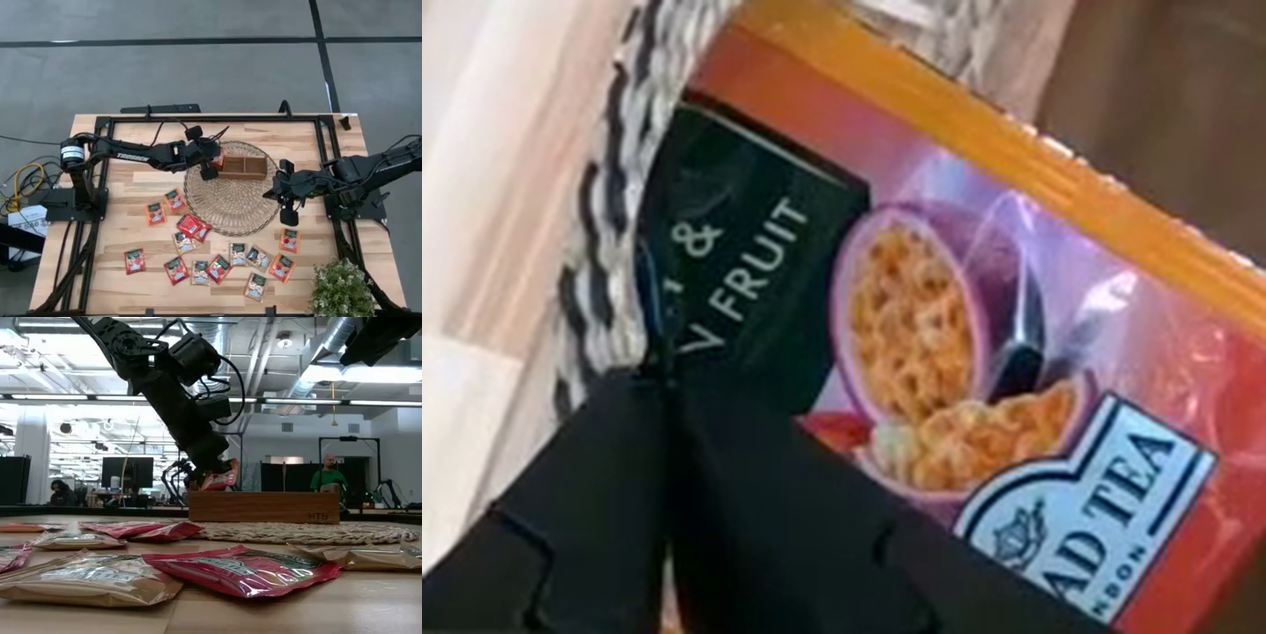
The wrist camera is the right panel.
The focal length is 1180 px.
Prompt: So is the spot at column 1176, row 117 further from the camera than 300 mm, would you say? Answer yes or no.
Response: No

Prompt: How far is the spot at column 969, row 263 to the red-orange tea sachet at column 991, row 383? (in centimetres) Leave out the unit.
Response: 1.1

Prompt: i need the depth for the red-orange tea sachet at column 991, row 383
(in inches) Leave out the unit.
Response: 4.5

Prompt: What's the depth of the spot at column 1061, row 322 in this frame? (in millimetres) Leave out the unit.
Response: 115

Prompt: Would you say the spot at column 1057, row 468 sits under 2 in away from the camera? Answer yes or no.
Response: No

